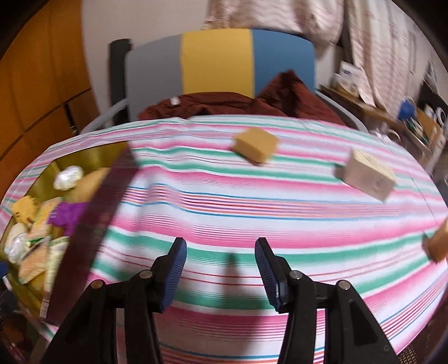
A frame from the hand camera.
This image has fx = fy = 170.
Please tell me the depth of the small sponge cube at 256,145 as seen from the camera. Reply in plain English. Roughly 25.0 centimetres from the viewpoint.
In this image, is the small sponge cube at 256,145 narrower than 10 centimetres? Write 1 for yes and 0 for no. 1
The pale carton at 367,175 is how far from the camera? Reply in plain English. 20.1 centimetres, roughly.
What depth does the camera see the dark red garment at 238,103 at? Reply in plain English. That's 78.2 centimetres.
